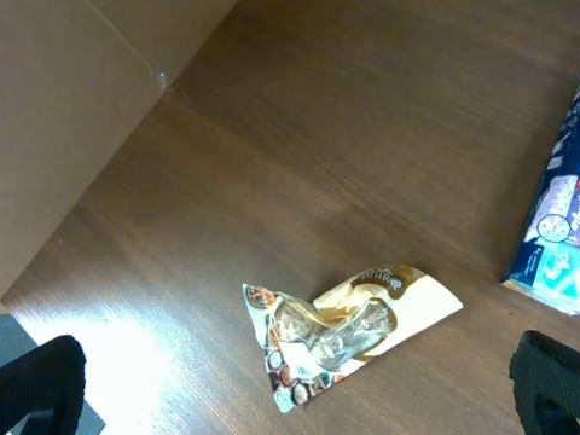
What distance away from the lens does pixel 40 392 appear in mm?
85

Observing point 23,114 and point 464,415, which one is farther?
point 23,114

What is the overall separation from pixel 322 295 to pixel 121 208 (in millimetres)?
311

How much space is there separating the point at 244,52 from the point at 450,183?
13.83 inches

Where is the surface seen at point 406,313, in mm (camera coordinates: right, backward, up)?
(117, -387, -97)

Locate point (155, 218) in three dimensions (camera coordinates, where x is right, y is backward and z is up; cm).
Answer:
(-18.1, -54.1, -0.1)

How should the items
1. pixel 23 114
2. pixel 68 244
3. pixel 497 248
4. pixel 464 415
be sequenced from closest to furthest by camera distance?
pixel 464 415 < pixel 497 248 < pixel 23 114 < pixel 68 244

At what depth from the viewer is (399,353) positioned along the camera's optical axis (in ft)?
1.332

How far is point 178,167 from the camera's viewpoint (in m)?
0.555

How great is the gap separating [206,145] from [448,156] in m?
0.320

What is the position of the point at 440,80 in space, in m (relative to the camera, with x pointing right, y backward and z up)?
(0.190, -0.482, 0.173)

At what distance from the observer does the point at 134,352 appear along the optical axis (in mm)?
493

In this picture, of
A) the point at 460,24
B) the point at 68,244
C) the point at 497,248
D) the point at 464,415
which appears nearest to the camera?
the point at 464,415

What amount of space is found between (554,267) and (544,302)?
0.054 meters

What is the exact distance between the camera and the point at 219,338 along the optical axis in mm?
467

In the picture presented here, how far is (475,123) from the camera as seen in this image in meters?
0.453

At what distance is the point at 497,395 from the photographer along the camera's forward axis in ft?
1.212

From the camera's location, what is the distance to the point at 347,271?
1.465 ft

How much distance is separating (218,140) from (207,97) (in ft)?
0.251

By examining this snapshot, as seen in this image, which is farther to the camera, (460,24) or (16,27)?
(460,24)

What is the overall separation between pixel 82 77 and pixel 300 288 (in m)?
0.369

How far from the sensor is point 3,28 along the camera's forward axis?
1.336 ft

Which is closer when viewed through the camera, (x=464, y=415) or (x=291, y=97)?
(x=464, y=415)
